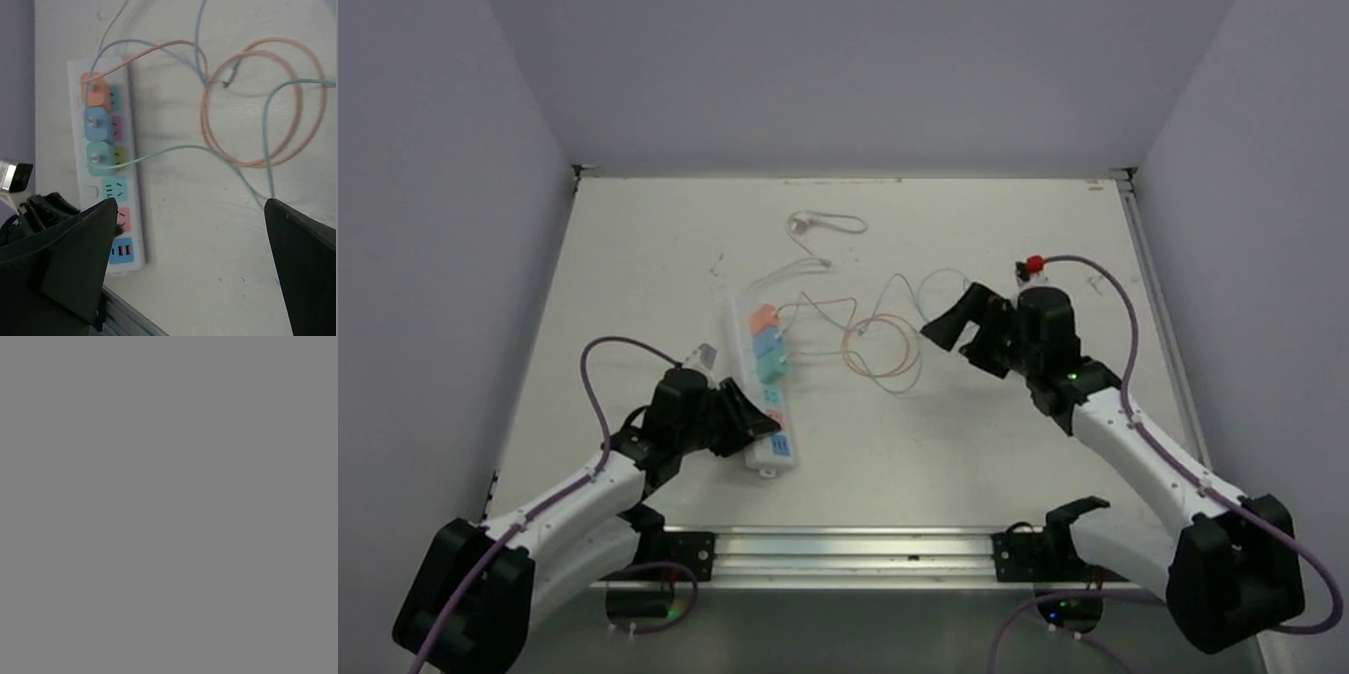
camera-to-blue plug at pixel column 95, row 125 distance:
348 mm
viewer distance to point column 238, row 236:
287 mm
measured depth of the orange plug at pixel column 94, row 87:
351 mm
depth at point column 90, row 177:
382 mm
point column 287, row 188 distance to camera:
245 mm
further back: point column 186, row 160 or point column 136, row 62:
point column 136, row 62
depth at the teal plug at pixel column 98, row 158:
352 mm
depth to point column 11, row 194:
372 mm
